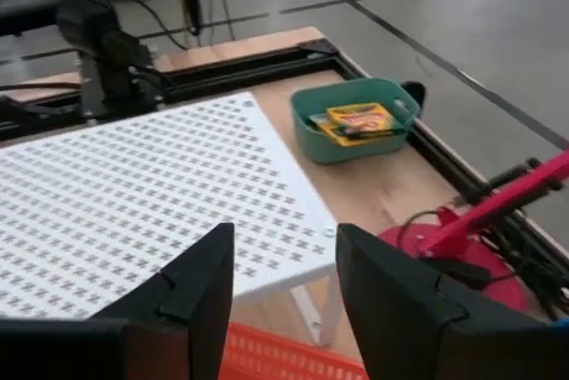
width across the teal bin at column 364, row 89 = 17 centimetres
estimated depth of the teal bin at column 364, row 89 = 57 centimetres
